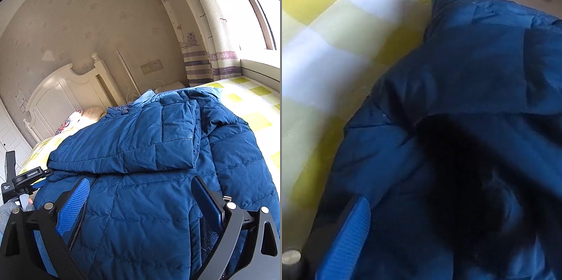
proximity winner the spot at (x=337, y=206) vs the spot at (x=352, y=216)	The spot at (x=352, y=216)
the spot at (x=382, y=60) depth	20.5cm
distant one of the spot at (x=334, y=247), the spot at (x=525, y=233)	The spot at (x=525, y=233)
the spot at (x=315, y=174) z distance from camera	14.3cm
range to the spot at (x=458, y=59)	14.9cm
